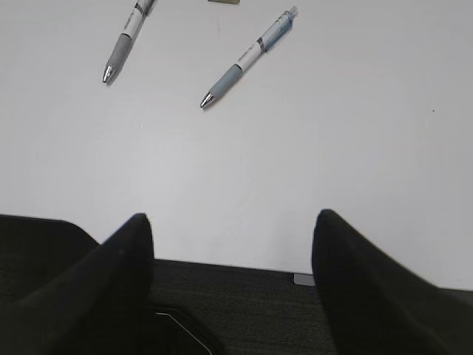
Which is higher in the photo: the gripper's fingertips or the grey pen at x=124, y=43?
the grey pen at x=124, y=43
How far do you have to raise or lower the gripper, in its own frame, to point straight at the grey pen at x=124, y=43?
up 1.3 inches
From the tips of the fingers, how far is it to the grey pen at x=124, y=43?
11.8 inches
